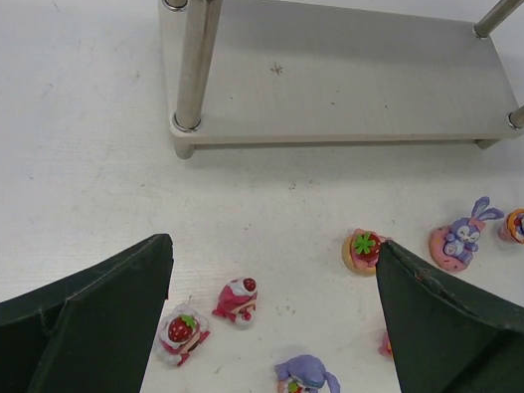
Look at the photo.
Q: Taking error as where the robot ended minus where it should be, in image x increasing rightward: if it should be at the purple-blue bunny at <306, 370> but ended at the purple bunny at <465, 229>, is the error positive or negative?
A: positive
Q: If the purple-blue bunny at <306, 370> is dragged toward the purple bunny at <465, 229>, which side of the purple-blue bunny at <306, 370> trails, right or left?
A: left
